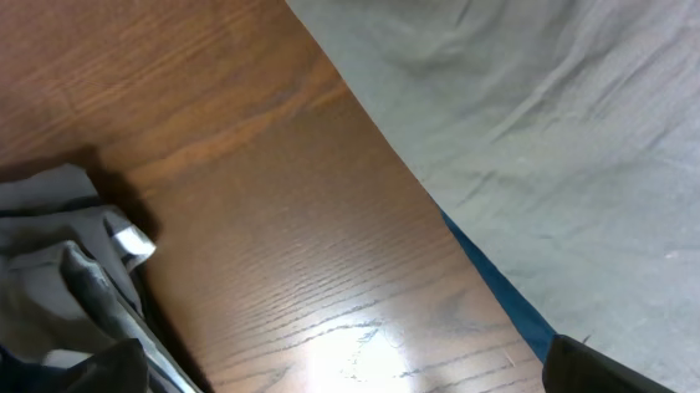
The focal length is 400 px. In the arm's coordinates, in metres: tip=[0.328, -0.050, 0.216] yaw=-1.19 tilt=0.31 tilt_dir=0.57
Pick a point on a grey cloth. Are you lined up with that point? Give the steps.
Grey cloth: pixel (42, 292)
Spot straight below the gripper: (361, 230)
Error right in the picture ~ -0.255 m
Error up in the picture ~ -0.050 m
Picture right, in the arm's axes = (cos(yaw), sin(yaw)) = (cos(-1.19), sin(-1.19)) = (0.372, -0.928)
Picture up, in the arm's axes = (-sin(yaw), cos(yaw)) = (0.928, 0.372)
Move = error right * picture right + error up * picture up = -0.255 * (0.372, -0.928) + (-0.050) * (0.928, 0.372) = (-0.141, 0.218) m
New position = tip + move = (0.328, -0.050) + (-0.141, 0.218) = (0.187, 0.168) m
Distance to move = sqrt((-0.141)**2 + 0.218**2) = 0.260 m
Lined up (within 0.02 m)? 0.260 >= 0.02, so no
